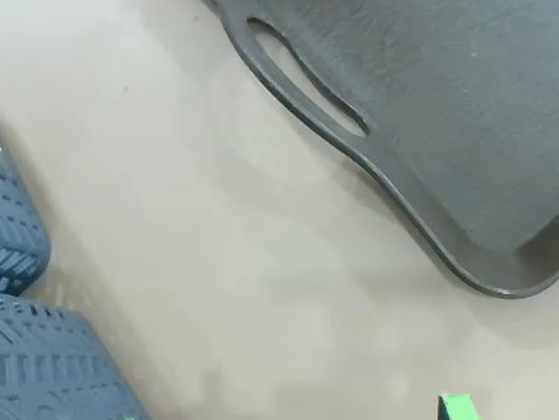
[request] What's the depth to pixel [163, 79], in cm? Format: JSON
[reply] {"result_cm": 28.3}
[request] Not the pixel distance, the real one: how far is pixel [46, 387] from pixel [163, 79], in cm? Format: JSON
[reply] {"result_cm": 17.5}
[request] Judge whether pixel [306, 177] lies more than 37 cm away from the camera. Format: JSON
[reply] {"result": false}
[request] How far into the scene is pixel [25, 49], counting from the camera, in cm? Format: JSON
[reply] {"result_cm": 30.6}
